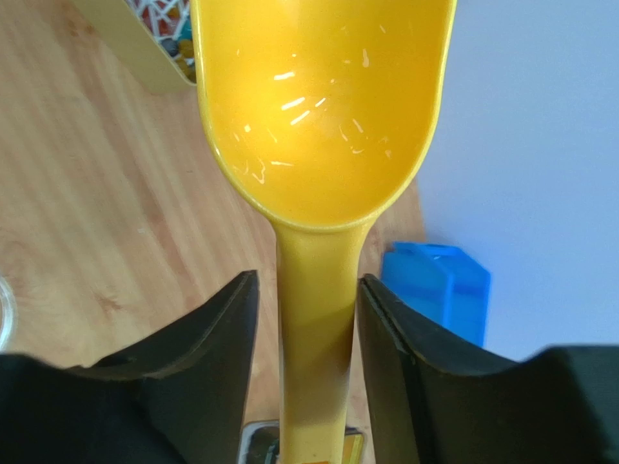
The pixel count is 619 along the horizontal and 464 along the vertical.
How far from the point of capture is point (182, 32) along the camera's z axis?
32.3 cm

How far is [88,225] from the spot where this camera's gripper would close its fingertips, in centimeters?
21.4

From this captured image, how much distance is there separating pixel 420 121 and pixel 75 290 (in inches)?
10.90

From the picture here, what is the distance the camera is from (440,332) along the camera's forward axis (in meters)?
0.088

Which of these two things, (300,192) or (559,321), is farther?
(559,321)

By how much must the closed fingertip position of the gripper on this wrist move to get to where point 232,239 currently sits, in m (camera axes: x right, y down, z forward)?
(-0.072, -0.010, 0.248)

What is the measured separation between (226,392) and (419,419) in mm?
45

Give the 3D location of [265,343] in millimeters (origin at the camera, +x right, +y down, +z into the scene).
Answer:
(-46, 119, 445)

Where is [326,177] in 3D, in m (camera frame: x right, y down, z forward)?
(0.004, -0.014, 0.109)

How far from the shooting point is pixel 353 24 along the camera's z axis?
10.4 cm

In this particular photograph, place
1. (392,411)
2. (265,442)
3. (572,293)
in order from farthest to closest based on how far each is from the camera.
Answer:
(572,293), (265,442), (392,411)

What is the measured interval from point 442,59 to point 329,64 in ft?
0.091

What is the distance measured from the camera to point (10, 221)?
25.8cm

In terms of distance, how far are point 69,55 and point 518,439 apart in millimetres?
328

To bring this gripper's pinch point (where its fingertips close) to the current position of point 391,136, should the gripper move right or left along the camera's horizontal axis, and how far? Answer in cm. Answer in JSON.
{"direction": "right", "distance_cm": 2.3}

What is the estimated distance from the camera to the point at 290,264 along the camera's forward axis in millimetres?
111

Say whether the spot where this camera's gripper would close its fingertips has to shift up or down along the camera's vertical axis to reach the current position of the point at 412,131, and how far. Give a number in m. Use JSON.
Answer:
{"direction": "up", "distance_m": 0.042}

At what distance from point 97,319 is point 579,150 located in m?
0.568

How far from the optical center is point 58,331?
0.934ft

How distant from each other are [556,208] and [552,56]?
202mm

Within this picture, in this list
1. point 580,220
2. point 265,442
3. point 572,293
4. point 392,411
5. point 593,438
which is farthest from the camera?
point 572,293

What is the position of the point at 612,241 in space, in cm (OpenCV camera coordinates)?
(40.3, 1.3, 55.0)

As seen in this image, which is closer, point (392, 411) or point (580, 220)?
point (392, 411)

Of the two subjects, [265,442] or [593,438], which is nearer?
[593,438]

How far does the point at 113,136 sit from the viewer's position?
0.992ft

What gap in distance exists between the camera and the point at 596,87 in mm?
479

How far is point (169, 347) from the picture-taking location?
0.261ft
